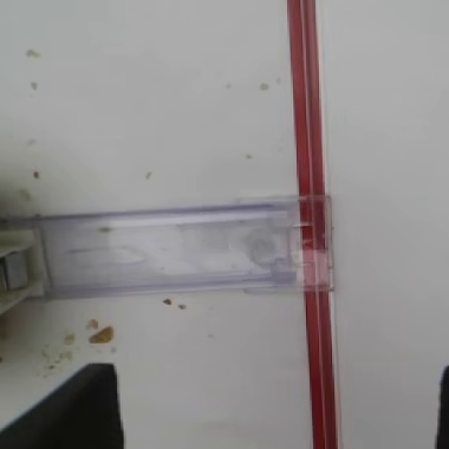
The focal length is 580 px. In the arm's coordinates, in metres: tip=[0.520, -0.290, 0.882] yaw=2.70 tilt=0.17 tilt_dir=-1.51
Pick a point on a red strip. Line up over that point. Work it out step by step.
Red strip: at (303, 5)
Going straight down, the gripper lands at: (301, 266)
Error right in the image ~ -0.001 m
Error up in the image ~ 0.099 m
Image right, in the arm's axes = (cos(yaw), sin(yaw)) = (cos(2.70), sin(2.70)) = (-0.904, 0.427)
Image up, in the arm's axes = (-sin(yaw), cos(yaw)) = (-0.427, -0.904)
Move = error right * image right + error up * image up = -0.001 * (-0.904, 0.427) + 0.099 * (-0.427, -0.904) = (-0.041, -0.090) m
Goal = tip + move = (0.520, -0.290) + (-0.041, -0.090) = (0.479, -0.380) m
Distance to move = sqrt((-0.041)**2 + (-0.090)**2) = 0.099 m
Lined up before the move (within 0.02 m)? 0.099 >= 0.02, so no
